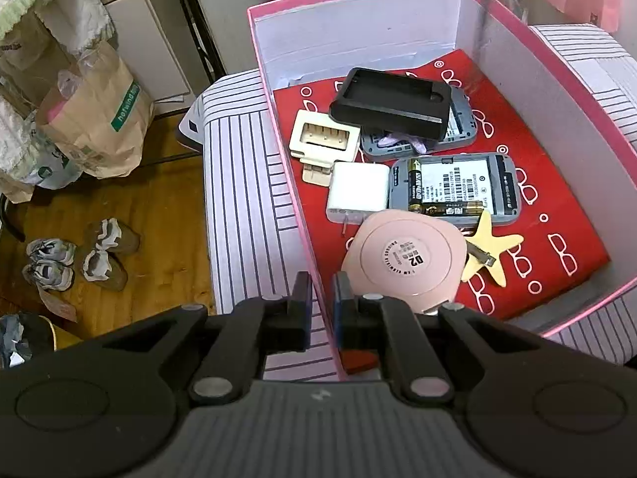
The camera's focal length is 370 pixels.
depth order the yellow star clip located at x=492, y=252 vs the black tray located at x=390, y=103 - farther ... The black tray.
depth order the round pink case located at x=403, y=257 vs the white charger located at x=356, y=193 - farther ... The white charger.
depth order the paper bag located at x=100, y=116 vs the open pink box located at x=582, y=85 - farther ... The paper bag.
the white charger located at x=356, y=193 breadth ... 4.2 cm.
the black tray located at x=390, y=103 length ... 8.7 cm.
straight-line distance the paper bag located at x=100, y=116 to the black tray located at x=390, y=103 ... 90.1 cm.
